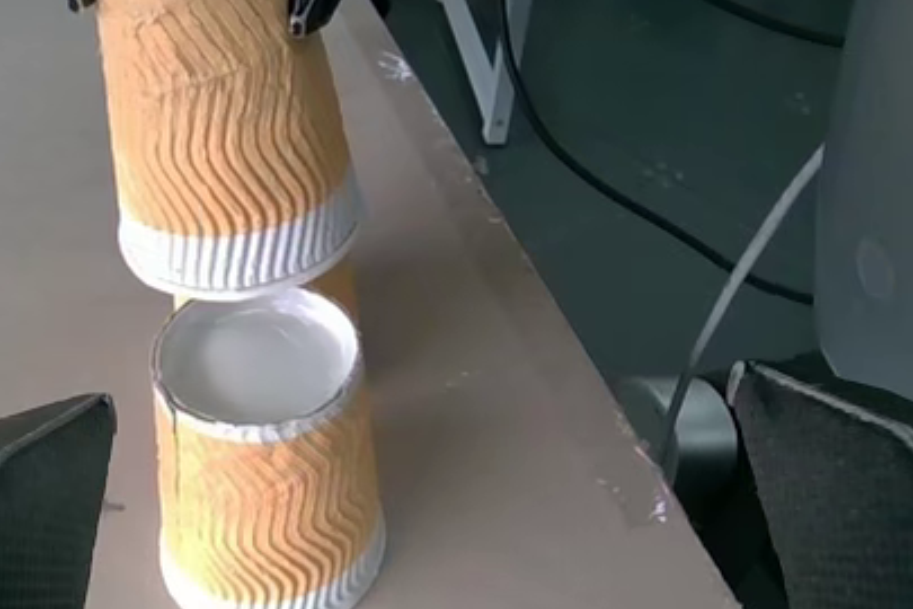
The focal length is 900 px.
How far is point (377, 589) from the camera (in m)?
0.267
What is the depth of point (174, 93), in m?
0.201
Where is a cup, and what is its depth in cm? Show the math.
Position in the image: (269, 535)
Endpoints: (159, 480), (372, 455)
Apparent size = sqrt((372 - 159)**2 + (480 - 455)**2) = 214 px
True size ~ 5.6 cm
Depth = focal length * true size / apparent size = 900 * 5.6 / 214 = 23.6 cm
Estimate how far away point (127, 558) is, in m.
0.272
